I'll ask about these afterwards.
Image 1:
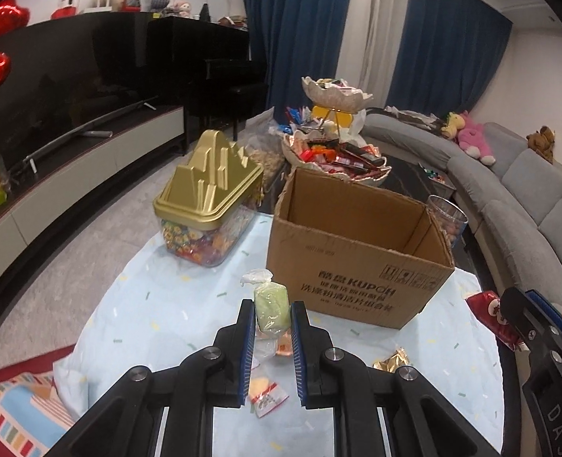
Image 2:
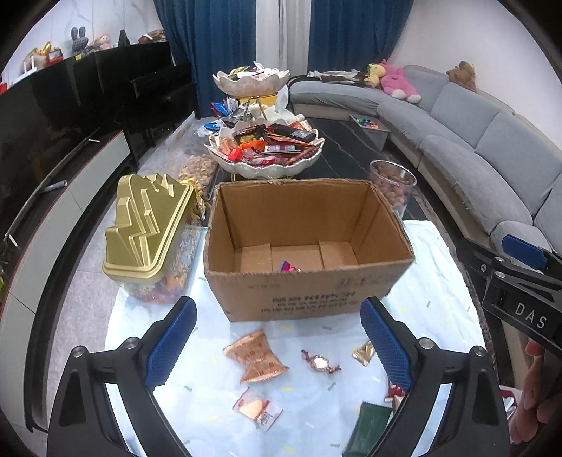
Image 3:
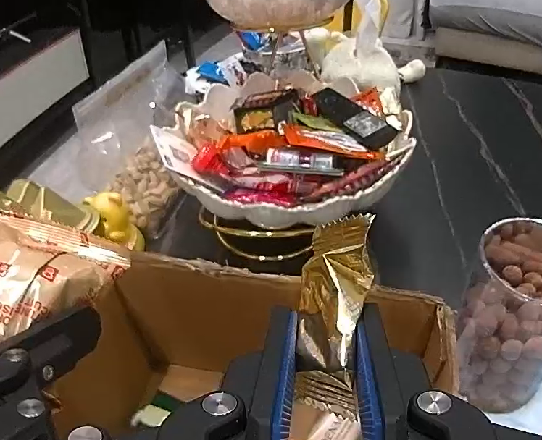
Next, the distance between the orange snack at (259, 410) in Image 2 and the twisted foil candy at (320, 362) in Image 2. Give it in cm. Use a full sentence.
The distance separating the orange snack at (259, 410) in Image 2 and the twisted foil candy at (320, 362) in Image 2 is roughly 11.0 cm.
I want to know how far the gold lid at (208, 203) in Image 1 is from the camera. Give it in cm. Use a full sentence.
The distance between the lens and the gold lid at (208, 203) in Image 1 is 33.6 cm.
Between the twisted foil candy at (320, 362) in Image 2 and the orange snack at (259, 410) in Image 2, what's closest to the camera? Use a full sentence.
Between the twisted foil candy at (320, 362) in Image 2 and the orange snack at (259, 410) in Image 2, the one that comes first in depth is the orange snack.
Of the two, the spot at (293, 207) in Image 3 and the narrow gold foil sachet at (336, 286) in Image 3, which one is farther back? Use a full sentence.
Comparing the narrow gold foil sachet at (336, 286) in Image 3 and the spot at (293, 207) in Image 3, the more distant object is the spot at (293, 207) in Image 3.
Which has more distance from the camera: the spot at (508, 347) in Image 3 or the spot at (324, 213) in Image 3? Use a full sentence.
Comparing the spot at (508, 347) in Image 3 and the spot at (324, 213) in Image 3, the more distant object is the spot at (324, 213) in Image 3.
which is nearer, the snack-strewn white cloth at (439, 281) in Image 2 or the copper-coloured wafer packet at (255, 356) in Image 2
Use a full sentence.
Between the copper-coloured wafer packet at (255, 356) in Image 2 and the snack-strewn white cloth at (439, 281) in Image 2, the nearer to the camera turns out to be the copper-coloured wafer packet.
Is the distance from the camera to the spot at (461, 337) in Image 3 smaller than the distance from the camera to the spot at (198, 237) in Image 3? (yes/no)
Yes
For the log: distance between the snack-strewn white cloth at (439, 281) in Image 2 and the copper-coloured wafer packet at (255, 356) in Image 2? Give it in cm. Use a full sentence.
The straight-line distance between the snack-strewn white cloth at (439, 281) in Image 2 and the copper-coloured wafer packet at (255, 356) in Image 2 is 38.0 cm.
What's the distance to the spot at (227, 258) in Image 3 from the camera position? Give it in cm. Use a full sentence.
The spot at (227, 258) in Image 3 lies at roughly 50.3 cm from the camera.
